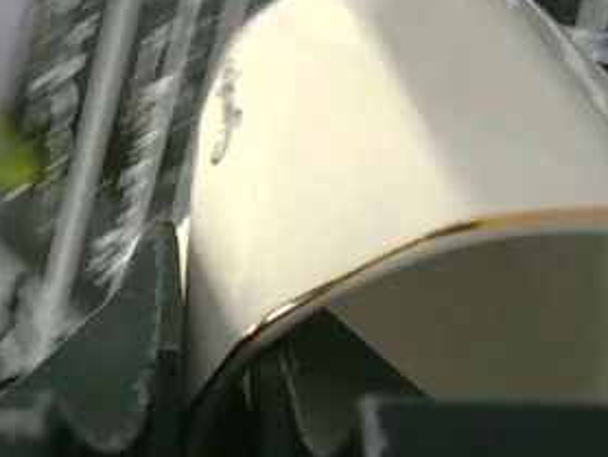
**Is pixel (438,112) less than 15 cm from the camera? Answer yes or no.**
Yes.

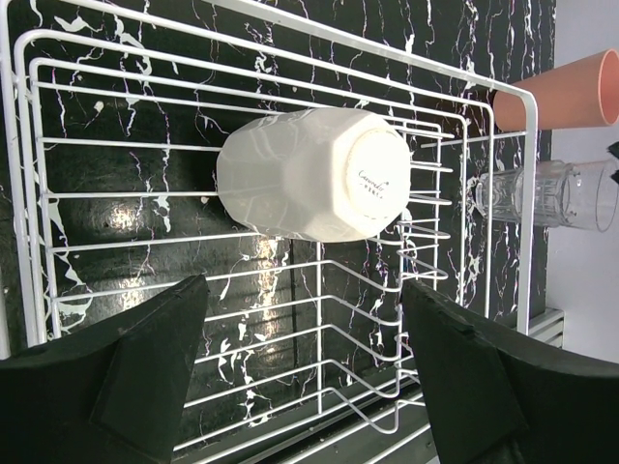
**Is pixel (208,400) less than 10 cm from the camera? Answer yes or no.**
No.

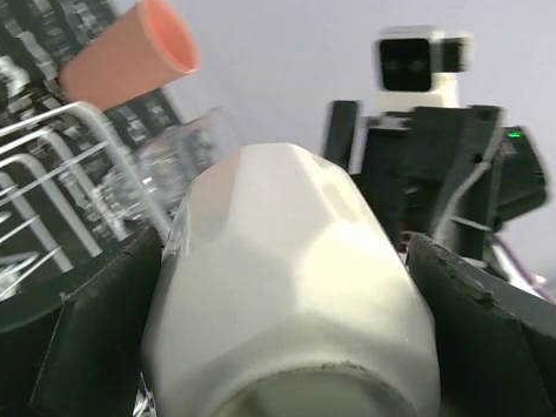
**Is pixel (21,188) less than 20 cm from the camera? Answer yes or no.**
No.

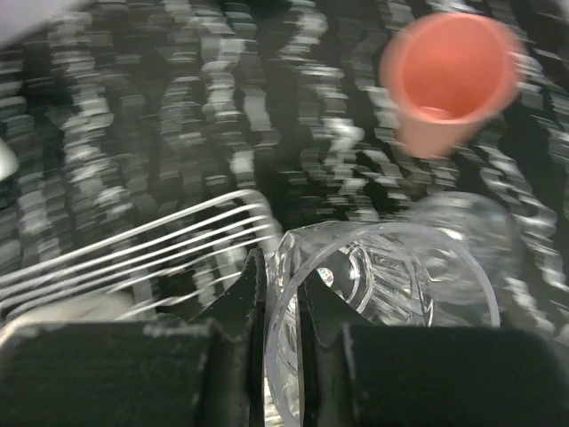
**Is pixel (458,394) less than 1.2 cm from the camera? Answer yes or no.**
No.

